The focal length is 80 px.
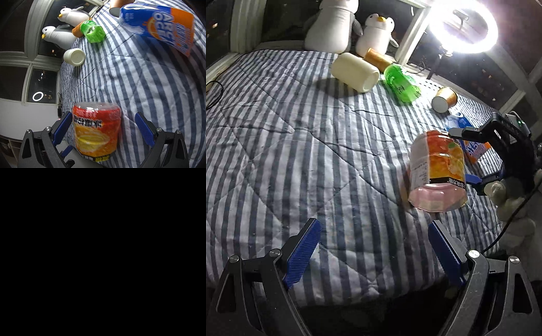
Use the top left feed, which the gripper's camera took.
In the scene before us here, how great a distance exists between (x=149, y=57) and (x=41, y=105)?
0.78 m

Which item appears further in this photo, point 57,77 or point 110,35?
point 57,77

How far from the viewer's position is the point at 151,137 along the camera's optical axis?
2.40 inches

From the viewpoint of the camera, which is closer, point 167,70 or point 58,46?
point 167,70

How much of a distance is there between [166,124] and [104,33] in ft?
0.90

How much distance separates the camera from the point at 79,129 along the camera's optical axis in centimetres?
10.2

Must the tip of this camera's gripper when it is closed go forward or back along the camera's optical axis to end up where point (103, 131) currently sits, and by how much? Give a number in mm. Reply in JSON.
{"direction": "back", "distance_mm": 29}

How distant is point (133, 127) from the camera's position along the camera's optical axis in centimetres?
12.5

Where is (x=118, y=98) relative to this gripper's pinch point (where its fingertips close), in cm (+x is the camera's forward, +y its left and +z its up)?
(3.0, -2.9, 1.9)

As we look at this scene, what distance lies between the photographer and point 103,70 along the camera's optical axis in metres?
0.20

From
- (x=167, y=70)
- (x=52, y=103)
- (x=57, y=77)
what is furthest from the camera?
(x=57, y=77)

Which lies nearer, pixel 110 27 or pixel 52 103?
pixel 110 27

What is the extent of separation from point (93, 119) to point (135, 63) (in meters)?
0.12

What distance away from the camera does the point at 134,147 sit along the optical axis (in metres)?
0.11

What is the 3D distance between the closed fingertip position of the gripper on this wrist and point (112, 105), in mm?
20

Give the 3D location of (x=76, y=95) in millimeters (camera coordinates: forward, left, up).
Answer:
(320, 112, -23)

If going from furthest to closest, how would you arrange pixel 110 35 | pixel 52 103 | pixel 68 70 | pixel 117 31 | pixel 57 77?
pixel 57 77, pixel 52 103, pixel 68 70, pixel 110 35, pixel 117 31

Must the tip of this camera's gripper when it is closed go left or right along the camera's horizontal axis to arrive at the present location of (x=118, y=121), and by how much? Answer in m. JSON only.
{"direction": "right", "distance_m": 0.024}

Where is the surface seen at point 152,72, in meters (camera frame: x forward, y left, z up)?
(0.109, -0.080, 0.028)

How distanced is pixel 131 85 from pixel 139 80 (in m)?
0.02

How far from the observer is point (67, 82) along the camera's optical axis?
0.45 metres

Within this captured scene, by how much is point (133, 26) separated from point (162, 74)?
0.287 ft

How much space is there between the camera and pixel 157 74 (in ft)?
0.34

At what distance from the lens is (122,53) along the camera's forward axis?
6.34 inches

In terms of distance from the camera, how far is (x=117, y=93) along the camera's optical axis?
16.2cm

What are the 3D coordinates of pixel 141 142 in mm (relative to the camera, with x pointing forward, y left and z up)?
(106, -68, -93)

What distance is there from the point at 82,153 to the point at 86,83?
0.21 m
